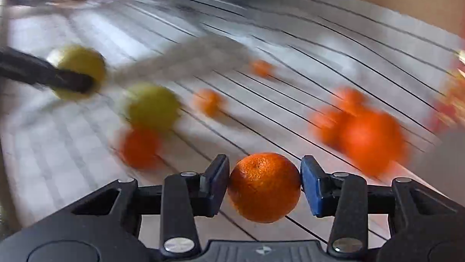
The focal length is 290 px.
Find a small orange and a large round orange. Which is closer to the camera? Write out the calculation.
Small orange: pixel (140, 144), depth: about 25.3 cm
Large round orange: pixel (265, 182), depth: about 11.5 cm
Compare the depths: 11.5 < 25.3
Closer to the camera: large round orange
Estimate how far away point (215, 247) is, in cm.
5.6
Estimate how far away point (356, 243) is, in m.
0.056
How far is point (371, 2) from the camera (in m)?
0.502
